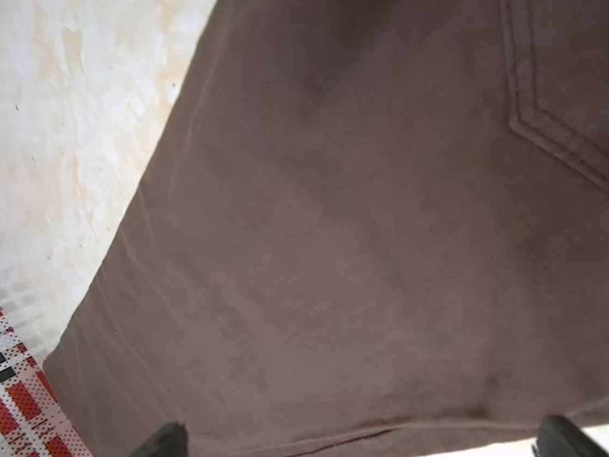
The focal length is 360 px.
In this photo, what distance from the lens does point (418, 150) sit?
6.32 inches

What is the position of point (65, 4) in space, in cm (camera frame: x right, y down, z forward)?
(-17.7, -15.8, 31.6)

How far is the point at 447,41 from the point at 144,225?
283 millimetres

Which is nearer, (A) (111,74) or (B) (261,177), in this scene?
(B) (261,177)

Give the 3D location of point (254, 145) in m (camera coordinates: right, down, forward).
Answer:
(-0.027, -0.046, 0.228)

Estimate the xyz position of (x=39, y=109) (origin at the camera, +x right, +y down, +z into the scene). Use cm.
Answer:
(-24.6, -10.4, 39.5)

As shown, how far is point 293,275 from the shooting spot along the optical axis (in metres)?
0.235

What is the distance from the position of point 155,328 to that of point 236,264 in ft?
0.536

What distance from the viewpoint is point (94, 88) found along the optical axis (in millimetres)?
328

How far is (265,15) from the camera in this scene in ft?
0.653

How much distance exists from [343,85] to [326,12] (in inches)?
1.21

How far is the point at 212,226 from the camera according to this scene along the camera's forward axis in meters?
0.278

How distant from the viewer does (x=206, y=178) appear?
267mm

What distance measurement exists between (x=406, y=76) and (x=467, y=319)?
109 mm

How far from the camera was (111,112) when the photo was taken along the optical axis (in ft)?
1.053

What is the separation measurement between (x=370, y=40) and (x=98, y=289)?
404 mm

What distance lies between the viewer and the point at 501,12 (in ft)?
0.422

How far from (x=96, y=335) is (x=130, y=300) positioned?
13.0 cm

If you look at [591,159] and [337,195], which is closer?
[591,159]

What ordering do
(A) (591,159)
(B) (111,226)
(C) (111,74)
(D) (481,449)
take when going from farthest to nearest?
(B) (111,226) → (C) (111,74) → (D) (481,449) → (A) (591,159)

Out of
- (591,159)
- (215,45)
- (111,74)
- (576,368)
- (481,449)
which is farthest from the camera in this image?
(111,74)

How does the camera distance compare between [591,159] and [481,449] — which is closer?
[591,159]

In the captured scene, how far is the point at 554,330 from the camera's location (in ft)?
0.474
